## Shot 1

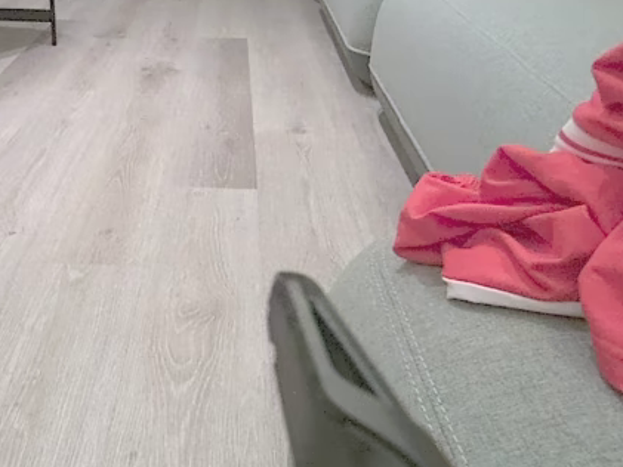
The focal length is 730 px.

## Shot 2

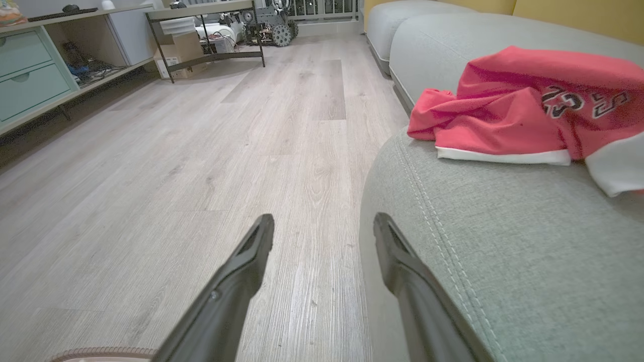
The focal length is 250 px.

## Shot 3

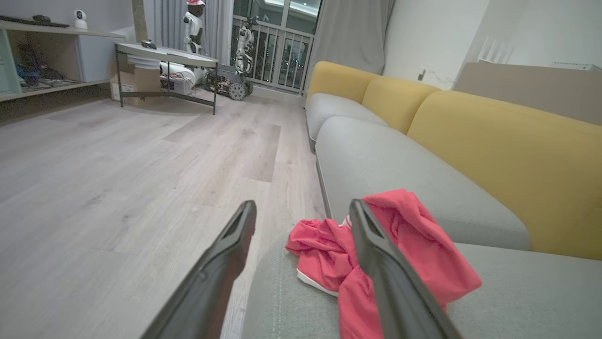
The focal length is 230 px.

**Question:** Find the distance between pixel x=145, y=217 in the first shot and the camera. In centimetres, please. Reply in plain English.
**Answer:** Approximately 129.0cm.

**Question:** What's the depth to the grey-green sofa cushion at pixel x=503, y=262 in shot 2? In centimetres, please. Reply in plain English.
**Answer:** Depth: 17.7cm.

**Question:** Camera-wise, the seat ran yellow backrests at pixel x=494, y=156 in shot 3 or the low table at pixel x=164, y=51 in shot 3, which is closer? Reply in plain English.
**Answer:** The seat ran yellow backrests is closer.

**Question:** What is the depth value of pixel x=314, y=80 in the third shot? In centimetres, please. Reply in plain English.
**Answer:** I'd estimate 279.5cm.

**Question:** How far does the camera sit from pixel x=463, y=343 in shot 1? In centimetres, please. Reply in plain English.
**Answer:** Its depth is about 44.4cm.

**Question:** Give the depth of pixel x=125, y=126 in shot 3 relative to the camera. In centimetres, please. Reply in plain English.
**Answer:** 157.1cm, roughly.

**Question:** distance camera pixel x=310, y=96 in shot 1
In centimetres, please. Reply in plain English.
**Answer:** It's about 192.8cm away.

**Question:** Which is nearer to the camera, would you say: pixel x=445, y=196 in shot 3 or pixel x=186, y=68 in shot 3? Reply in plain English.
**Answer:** Pixel x=445, y=196 in shot 3, I think.

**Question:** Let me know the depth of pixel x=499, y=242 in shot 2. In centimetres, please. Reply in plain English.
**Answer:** Approximately 18.8cm.

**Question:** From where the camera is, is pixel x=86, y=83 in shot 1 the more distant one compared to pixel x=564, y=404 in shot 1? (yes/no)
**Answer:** yes

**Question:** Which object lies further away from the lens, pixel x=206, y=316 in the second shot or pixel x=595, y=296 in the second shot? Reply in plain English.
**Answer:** pixel x=595, y=296 in the second shot

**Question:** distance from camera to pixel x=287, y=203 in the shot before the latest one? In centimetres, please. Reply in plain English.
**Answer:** Depth: 76.5cm.

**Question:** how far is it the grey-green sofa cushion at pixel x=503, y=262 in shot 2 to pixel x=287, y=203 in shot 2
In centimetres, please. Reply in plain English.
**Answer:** Around 63.3cm.

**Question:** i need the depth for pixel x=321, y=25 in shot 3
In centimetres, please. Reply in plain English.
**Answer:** Its depth is about 321.0cm.

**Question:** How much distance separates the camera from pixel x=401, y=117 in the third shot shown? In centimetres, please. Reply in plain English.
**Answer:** Around 175.3cm.

